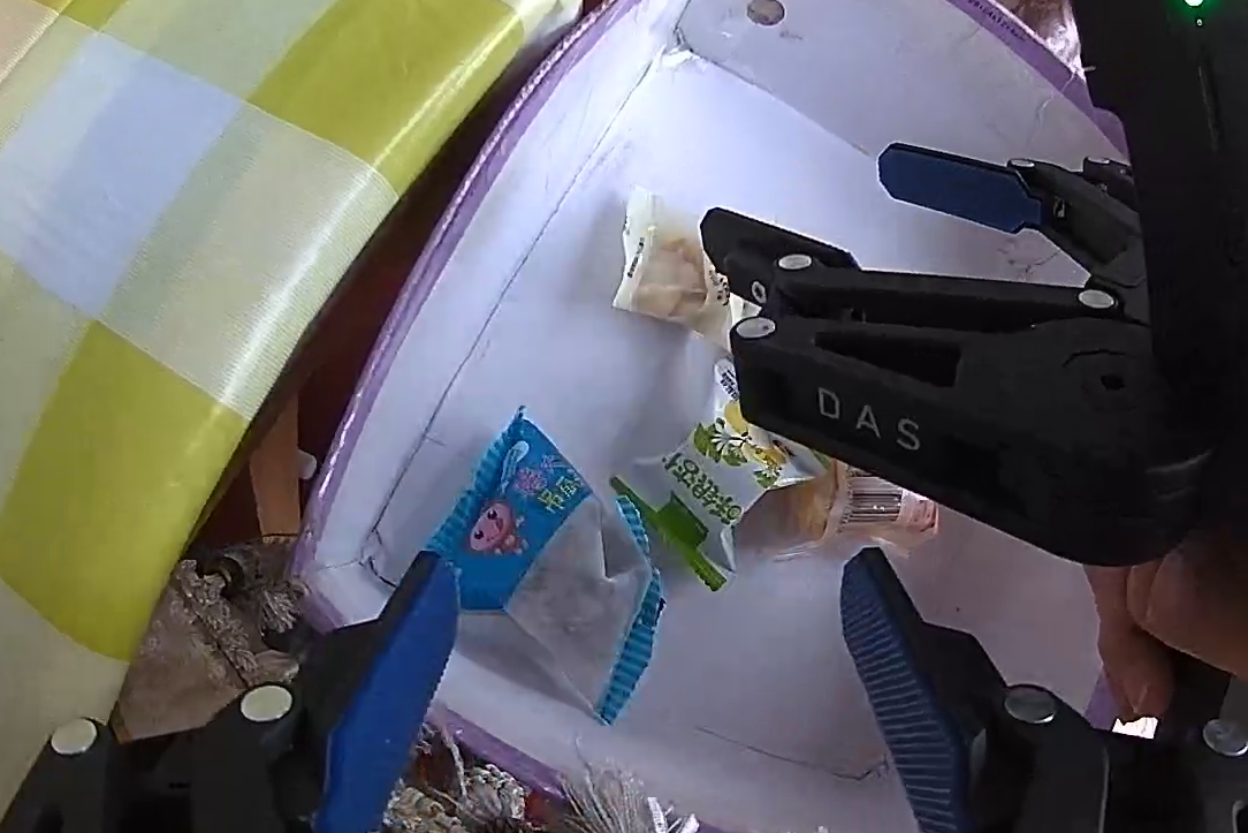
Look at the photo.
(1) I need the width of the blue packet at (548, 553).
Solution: about 5.4 cm
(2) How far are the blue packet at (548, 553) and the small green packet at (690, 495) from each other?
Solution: about 6.0 cm
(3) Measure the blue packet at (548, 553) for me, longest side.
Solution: about 8.0 cm
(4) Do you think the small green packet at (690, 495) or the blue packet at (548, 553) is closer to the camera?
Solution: the blue packet
